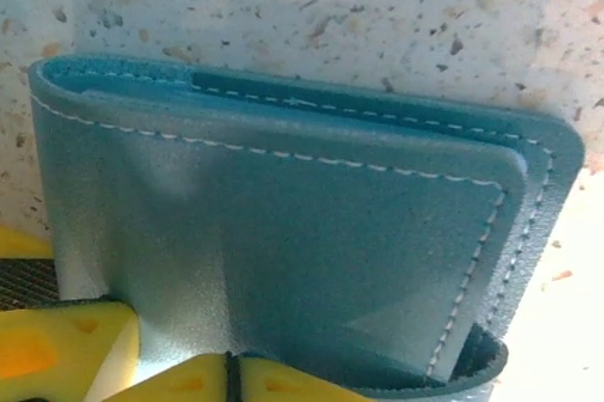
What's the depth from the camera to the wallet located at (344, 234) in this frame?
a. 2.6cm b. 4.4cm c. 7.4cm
c
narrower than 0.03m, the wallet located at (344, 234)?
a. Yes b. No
b
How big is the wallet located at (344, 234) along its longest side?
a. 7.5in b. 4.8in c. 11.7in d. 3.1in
d
